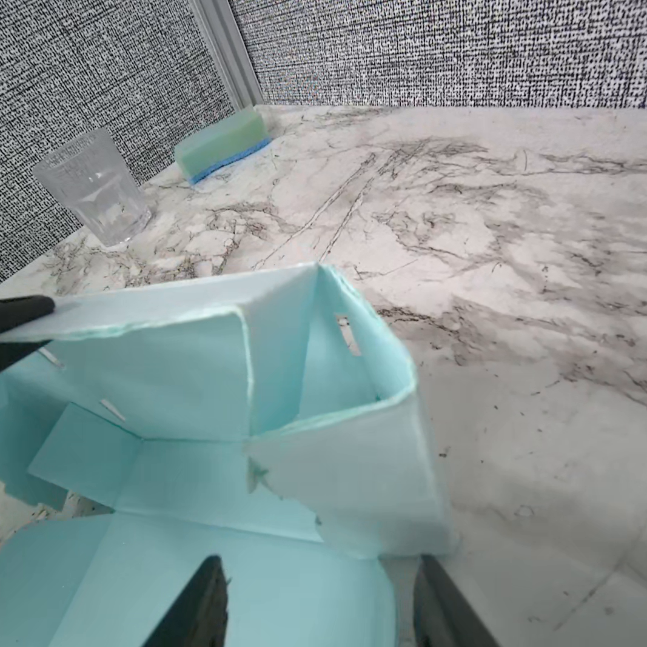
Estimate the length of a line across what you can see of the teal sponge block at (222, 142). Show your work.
Real size ≈ 11.0 cm
Opposite edges: (179, 166), (262, 122)
Size in the image = sqrt((262 - 179)^2 + (166 - 122)^2) = 94 px
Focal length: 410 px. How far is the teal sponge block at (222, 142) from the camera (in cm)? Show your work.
Depth = focal length * real size / size in the image = 410 * 11.0 / 94 = 48.0 cm
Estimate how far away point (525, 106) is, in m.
0.38
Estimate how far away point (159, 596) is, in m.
0.18
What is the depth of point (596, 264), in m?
0.21
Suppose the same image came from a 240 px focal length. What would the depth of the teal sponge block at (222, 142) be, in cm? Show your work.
Depth = focal length * real size / size in the image = 240 * 11.0 / 94 = 28.1 cm
